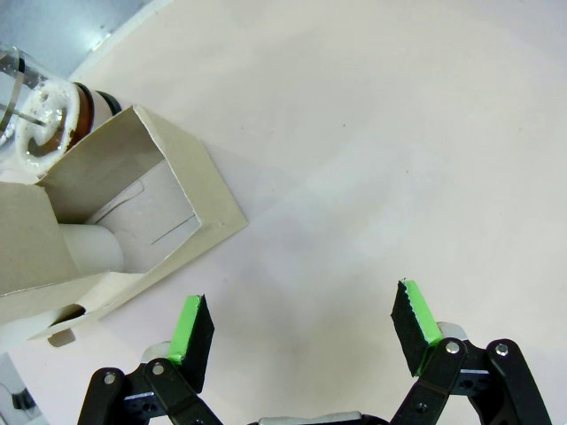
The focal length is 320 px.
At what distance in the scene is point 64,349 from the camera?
269mm

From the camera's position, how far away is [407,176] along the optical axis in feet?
0.756

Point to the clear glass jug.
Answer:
(34, 107)

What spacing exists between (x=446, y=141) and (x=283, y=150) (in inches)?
5.16

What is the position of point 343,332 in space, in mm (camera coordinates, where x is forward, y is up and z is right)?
(231, -88, 46)

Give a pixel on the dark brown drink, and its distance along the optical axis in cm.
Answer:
[86,109], 18.8 cm

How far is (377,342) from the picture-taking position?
22.7 centimetres

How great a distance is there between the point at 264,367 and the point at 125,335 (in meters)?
0.132

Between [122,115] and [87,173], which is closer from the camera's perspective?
[122,115]

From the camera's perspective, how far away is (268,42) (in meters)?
0.252

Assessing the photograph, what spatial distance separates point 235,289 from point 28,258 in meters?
0.154

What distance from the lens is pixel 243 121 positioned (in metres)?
0.252

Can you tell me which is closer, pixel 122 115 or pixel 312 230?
pixel 122 115

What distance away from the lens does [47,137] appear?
0.171 meters

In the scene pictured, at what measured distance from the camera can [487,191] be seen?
0.220 metres

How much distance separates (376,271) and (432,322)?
130 mm

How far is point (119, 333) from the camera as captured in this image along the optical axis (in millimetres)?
259

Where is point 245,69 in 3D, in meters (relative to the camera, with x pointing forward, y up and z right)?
(0.254, 0.126, -0.032)

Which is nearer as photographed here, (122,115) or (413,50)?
(122,115)
